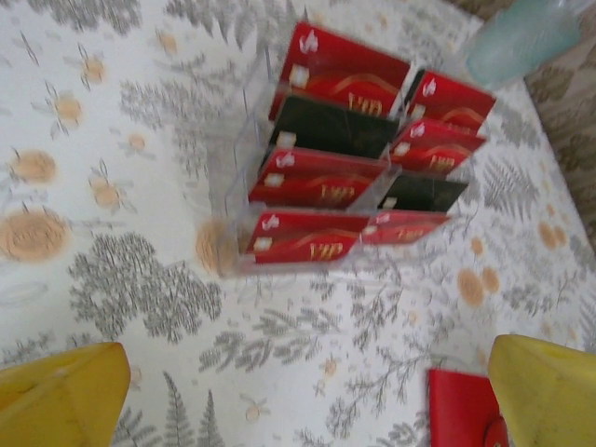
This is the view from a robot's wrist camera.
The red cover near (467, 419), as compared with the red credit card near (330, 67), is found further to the right in the image.
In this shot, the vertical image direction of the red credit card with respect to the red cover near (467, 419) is up.
